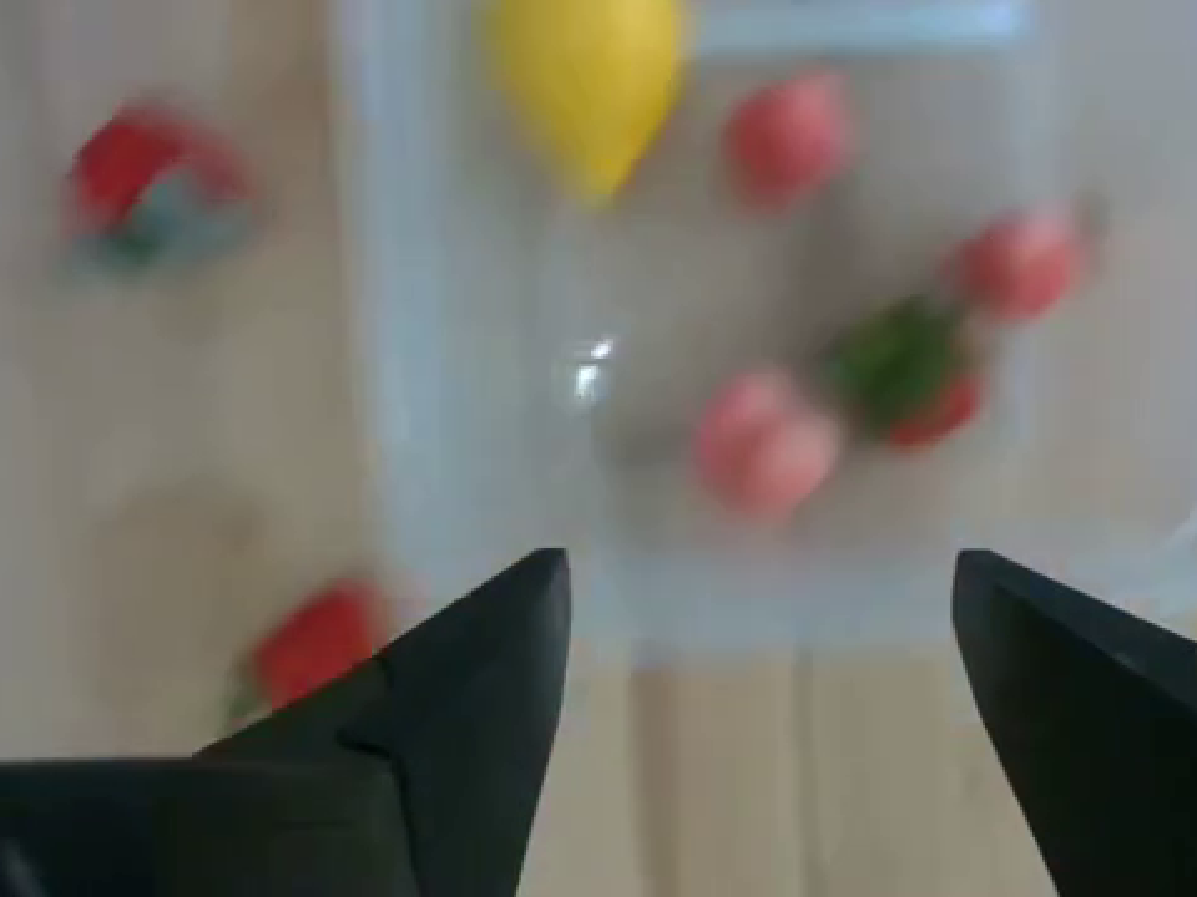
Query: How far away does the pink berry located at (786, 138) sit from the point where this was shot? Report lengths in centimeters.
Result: 20.2 centimeters
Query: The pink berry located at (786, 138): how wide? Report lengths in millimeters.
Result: 32 millimeters
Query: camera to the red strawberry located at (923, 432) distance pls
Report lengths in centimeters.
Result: 20.6 centimeters
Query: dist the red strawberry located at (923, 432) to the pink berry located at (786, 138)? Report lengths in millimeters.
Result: 81 millimeters
